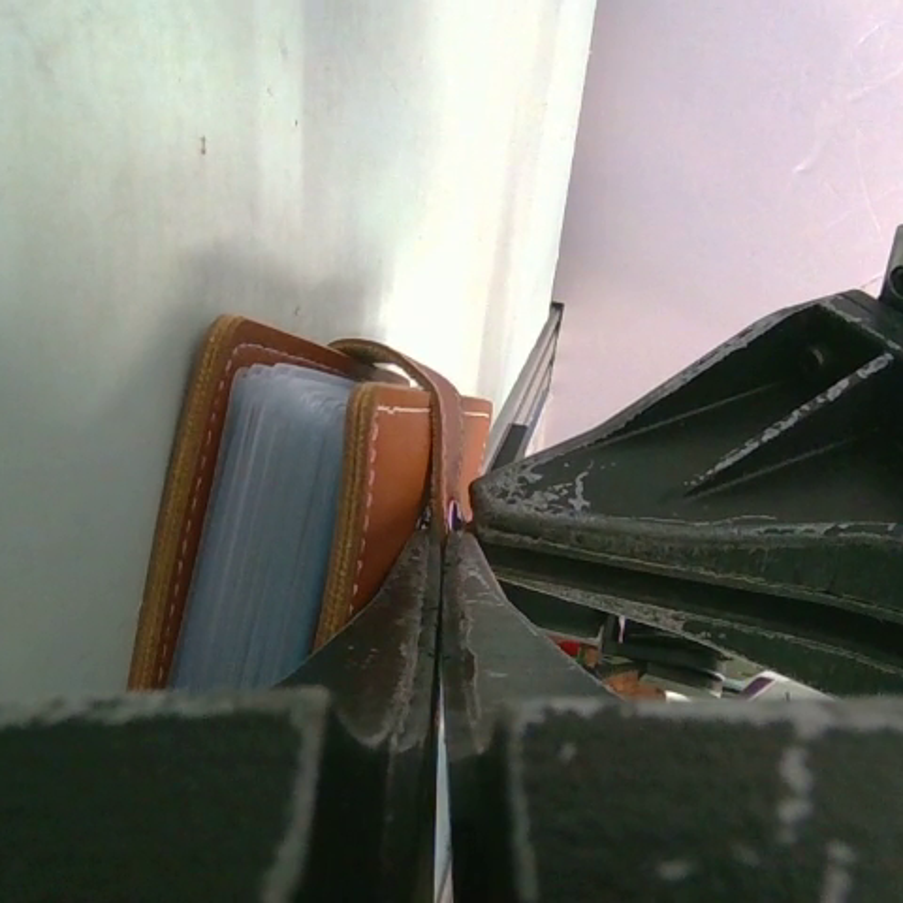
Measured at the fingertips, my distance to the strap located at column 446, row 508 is 1.1 cm.
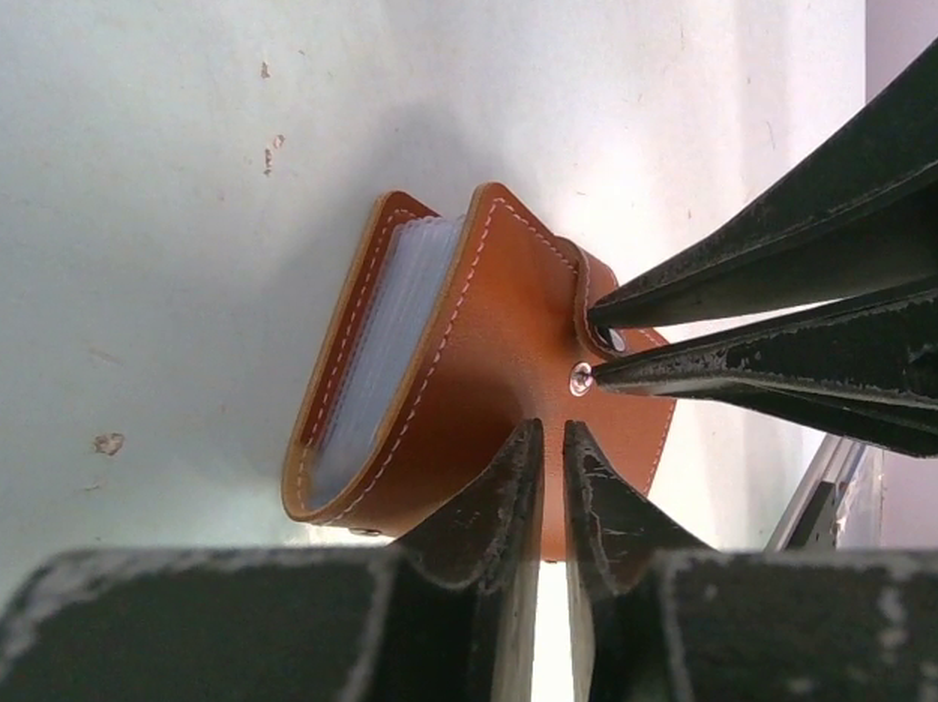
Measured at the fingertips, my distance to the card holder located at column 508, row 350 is 2.4 cm.
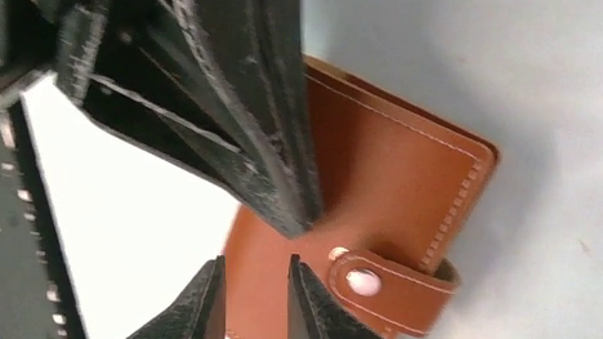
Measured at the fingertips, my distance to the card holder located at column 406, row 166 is 5.5 cm.
